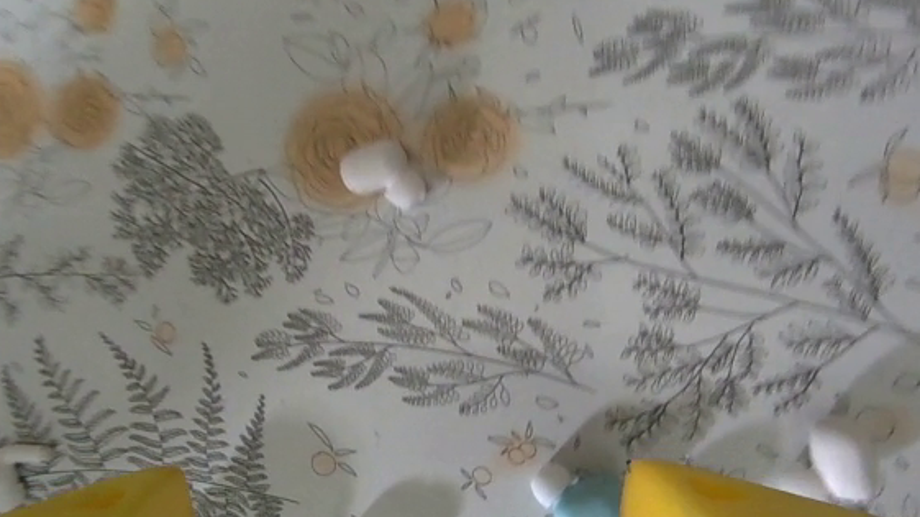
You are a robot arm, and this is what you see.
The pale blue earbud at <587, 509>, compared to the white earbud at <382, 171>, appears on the right side in the image.
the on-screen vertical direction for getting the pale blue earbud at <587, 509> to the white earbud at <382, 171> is up
